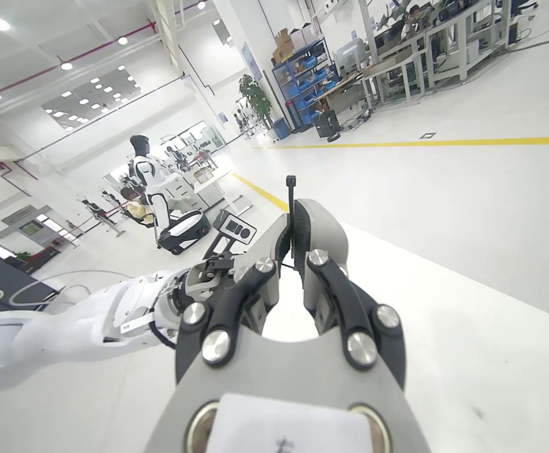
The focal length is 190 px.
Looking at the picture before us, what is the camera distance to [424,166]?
1.756 meters

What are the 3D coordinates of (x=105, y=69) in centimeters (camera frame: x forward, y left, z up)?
(581.0, 563.8, 432.6)

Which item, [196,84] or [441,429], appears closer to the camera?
[441,429]

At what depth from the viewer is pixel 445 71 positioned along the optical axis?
2.811m

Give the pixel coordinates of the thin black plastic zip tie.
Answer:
(292, 198)

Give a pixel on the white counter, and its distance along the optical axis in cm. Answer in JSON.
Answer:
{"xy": [429, 301], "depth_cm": 36.7}

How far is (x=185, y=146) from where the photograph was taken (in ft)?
21.754

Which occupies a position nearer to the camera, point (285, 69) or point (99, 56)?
point (285, 69)

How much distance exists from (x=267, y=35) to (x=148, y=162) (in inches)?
169.48

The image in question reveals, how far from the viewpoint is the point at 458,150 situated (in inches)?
66.99

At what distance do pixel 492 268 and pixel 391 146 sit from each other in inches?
70.51

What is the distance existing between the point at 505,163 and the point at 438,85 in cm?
239.1

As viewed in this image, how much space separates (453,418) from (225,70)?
27.697 ft

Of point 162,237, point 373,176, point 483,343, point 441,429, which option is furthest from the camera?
point 162,237

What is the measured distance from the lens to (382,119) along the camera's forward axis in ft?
10.196

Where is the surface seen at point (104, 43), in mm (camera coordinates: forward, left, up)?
(5622, 5528, 4976)

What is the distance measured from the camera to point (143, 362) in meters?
1.537

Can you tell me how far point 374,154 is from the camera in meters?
2.385

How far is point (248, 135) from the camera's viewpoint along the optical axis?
22.608 ft
